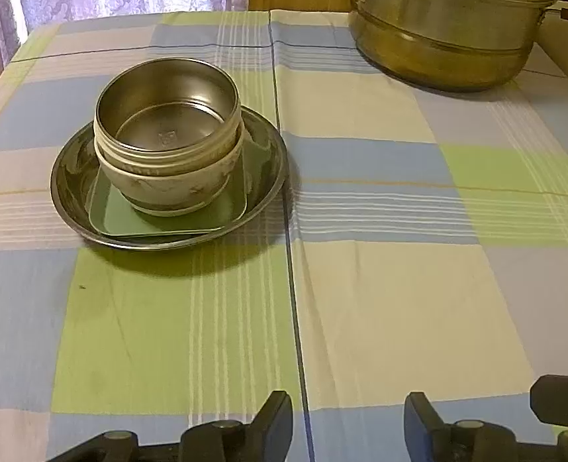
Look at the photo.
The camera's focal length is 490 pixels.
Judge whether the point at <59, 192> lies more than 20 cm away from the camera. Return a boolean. True
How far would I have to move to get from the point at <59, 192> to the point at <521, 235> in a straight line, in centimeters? ~42.6 cm.
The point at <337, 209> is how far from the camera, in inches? ~17.6 in.
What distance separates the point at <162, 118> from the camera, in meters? ~0.424 m.
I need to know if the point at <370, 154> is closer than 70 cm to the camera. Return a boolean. True
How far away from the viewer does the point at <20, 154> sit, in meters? ~0.495 m.
